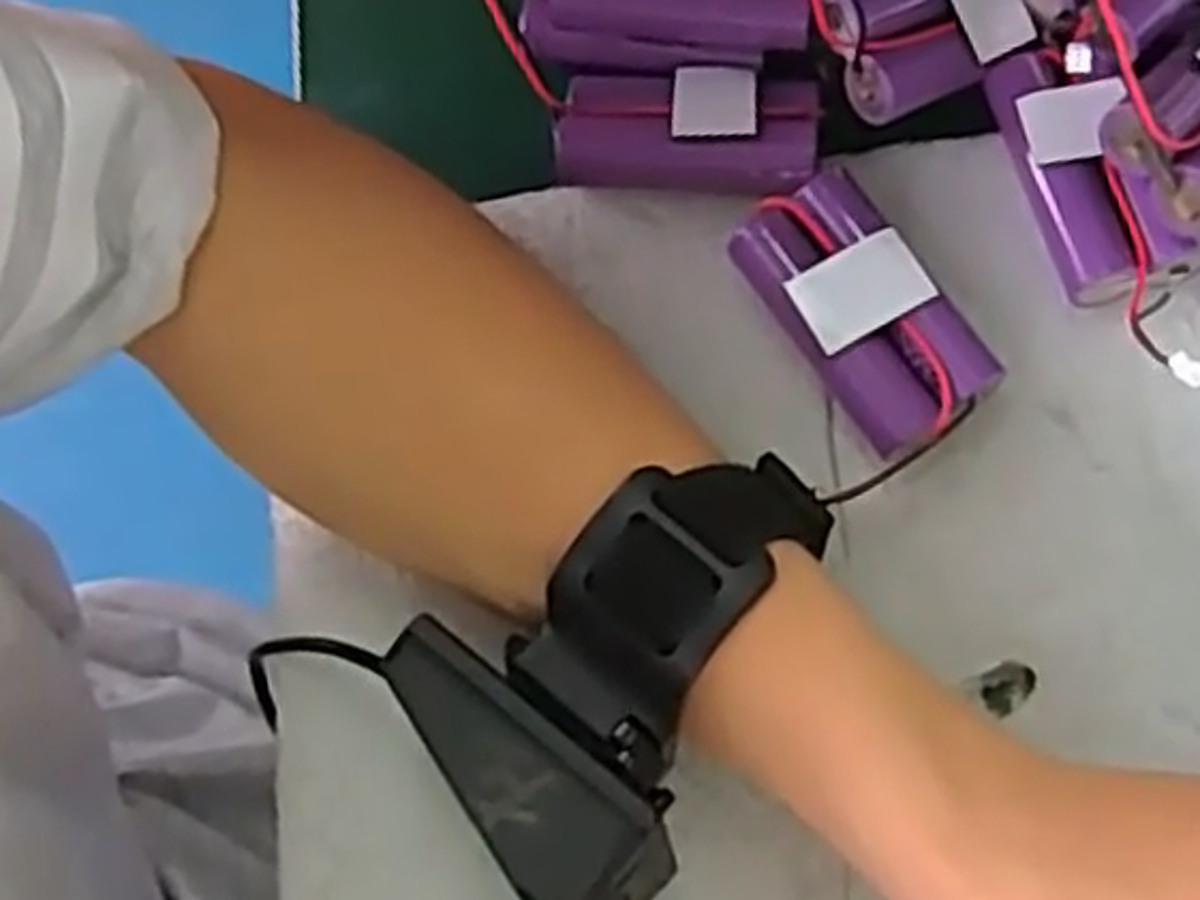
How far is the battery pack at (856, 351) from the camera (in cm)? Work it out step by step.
Edge pixels: (750, 209), (928, 449)
Physical size ≈ 7.1 cm
Size in the image = √((928 - 750)² + (449 - 209)²) = 299 px
Focal length ≈ 1440 px
Depth = focal length × physical size / size in the image = 1440 × 7.1 / 299 = 34.2 cm
